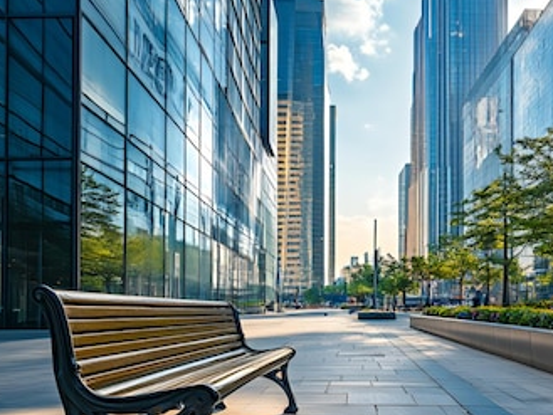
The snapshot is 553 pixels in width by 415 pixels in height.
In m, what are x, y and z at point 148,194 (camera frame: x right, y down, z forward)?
(-4.78, -0.47, 21.96)

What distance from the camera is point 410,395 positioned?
6881 millimetres

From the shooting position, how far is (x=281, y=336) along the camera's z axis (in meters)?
18.7

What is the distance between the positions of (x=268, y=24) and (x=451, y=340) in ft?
154

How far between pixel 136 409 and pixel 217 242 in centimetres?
3050

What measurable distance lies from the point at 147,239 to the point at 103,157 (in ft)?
12.8

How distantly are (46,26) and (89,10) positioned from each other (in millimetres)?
1460

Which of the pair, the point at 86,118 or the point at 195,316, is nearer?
the point at 195,316

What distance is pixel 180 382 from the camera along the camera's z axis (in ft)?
11.8

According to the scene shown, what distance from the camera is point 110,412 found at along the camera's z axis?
307 cm

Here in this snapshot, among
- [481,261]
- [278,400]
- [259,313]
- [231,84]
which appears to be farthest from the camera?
[259,313]

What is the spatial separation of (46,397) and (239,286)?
3482 cm

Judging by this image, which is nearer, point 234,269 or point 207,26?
point 207,26

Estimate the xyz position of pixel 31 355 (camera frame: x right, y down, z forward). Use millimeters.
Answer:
(-5188, 3186, 12403)

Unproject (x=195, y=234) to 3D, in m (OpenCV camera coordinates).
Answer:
(-3.94, 1.39, 28.42)

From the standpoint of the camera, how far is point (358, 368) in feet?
32.1

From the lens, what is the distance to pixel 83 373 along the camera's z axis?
3.15 m

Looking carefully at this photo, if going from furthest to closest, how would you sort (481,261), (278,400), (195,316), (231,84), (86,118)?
(231,84)
(481,261)
(86,118)
(278,400)
(195,316)

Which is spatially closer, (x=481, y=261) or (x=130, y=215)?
(x=130, y=215)

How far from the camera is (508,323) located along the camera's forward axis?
1262cm

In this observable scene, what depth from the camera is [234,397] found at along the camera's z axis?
700cm

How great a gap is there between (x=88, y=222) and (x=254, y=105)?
112 ft

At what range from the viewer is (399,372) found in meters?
9.29
